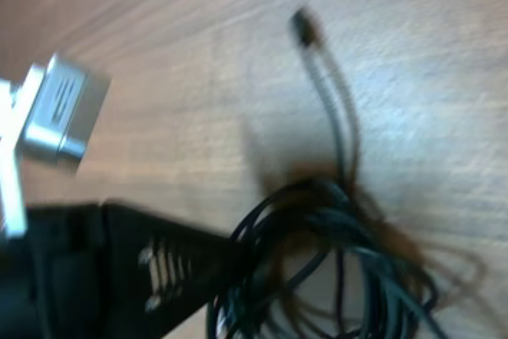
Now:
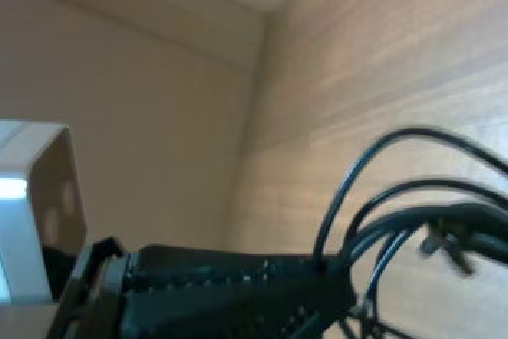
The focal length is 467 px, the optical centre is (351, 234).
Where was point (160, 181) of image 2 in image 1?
out of view
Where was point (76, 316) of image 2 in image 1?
moved
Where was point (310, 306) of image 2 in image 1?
moved
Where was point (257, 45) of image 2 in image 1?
out of view
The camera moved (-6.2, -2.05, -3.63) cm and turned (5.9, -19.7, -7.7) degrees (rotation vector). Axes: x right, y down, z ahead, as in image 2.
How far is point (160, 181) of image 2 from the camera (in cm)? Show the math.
Match in image 1: out of view, so can't triangulate
Depth ≈ 82.1 cm
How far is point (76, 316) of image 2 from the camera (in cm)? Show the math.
Match in image 1: it moved, so can't triangulate
Depth ≈ 15.4 cm
